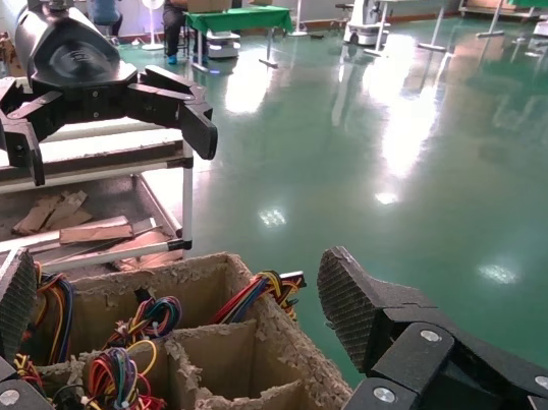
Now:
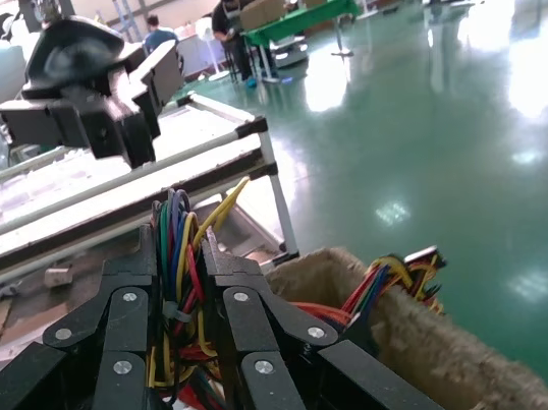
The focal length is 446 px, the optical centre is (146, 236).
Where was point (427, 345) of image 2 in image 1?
[280, 339]
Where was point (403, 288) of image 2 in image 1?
[274, 297]
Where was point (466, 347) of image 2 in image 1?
[303, 345]
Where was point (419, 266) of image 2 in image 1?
[288, 283]
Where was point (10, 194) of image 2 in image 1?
out of view
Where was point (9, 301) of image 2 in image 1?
out of view
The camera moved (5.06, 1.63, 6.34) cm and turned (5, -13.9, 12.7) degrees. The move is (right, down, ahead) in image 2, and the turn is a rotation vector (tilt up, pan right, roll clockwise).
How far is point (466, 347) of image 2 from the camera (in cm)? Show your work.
Same point in image 1: (303, 345)
Lens distortion: small
Without the rotation = (303, 345) rotated by (-5, 13.9, -12.7) degrees = (474, 348)
Disparity in x = 474 - 466 = 8 px, too small to triangulate
Estimated depth ≈ 26.7 cm
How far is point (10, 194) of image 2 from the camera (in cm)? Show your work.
Same point in image 1: out of view, so can't triangulate
Estimated depth ≈ 146.6 cm
